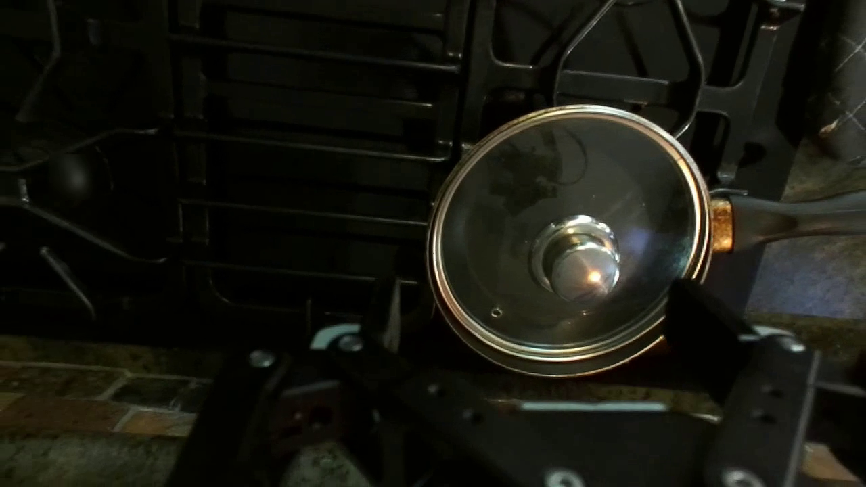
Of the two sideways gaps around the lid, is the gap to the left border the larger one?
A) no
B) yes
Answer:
B)
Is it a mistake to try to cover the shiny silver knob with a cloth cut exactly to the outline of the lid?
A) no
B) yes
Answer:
A)
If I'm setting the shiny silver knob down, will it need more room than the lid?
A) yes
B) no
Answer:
B)
